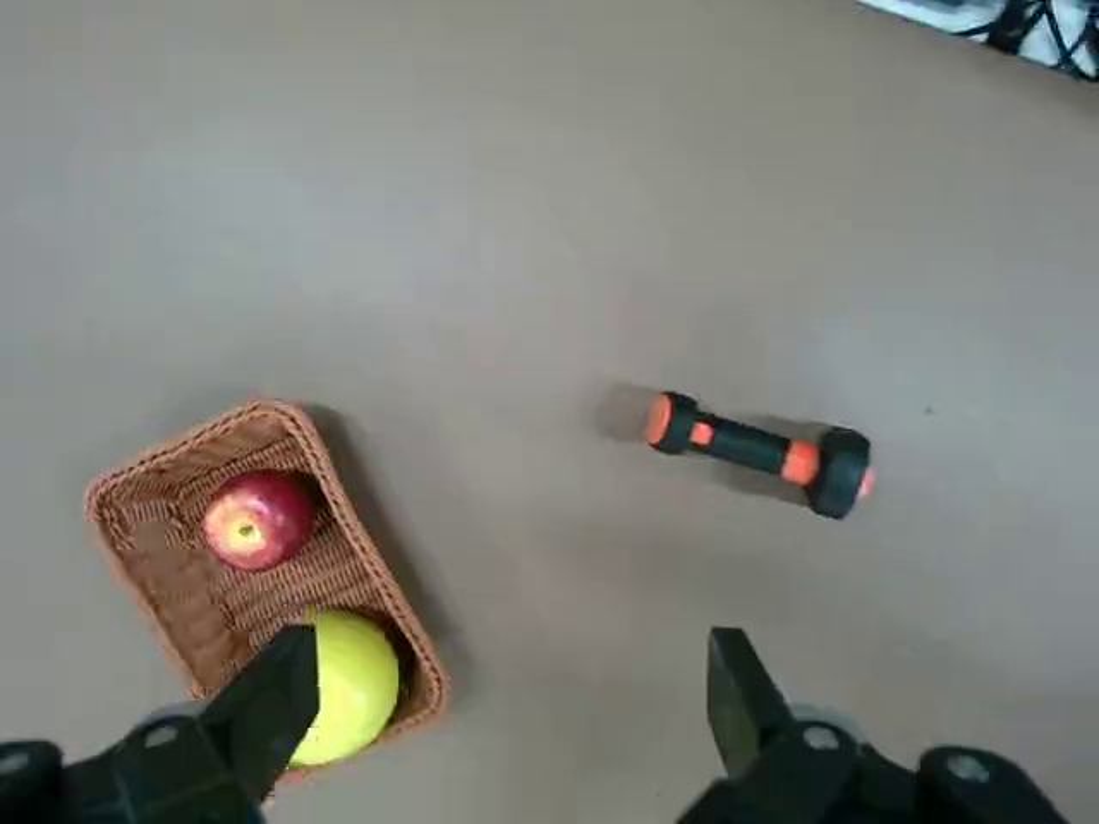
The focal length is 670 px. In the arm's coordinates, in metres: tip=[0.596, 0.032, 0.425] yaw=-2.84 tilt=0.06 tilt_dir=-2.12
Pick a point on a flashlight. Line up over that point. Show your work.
Flashlight: at (756, 450)
Where the gripper would land: (529, 437)
Error right in the picture ~ 0.176 m
Error up in the picture ~ -0.004 m
Picture right, in the arm's axes = (cos(yaw), sin(yaw)) = (cos(-2.84), sin(-2.84)) = (-0.955, -0.297)
Picture up, in the arm's axes = (-sin(yaw), cos(yaw)) = (0.297, -0.955)
Move = error right * picture right + error up * picture up = 0.176 * (-0.955, -0.297) + (-0.004) * (0.297, -0.955) = (-0.169, -0.048) m
Target = tip + move = (0.596, 0.032) + (-0.169, -0.048) = (0.427, -0.016) m
Distance to move = sqrt((-0.169)**2 + (-0.048)**2) = 0.176 m
Lined up before the move (within 0.02 m)? 0.176 >= 0.02, so no
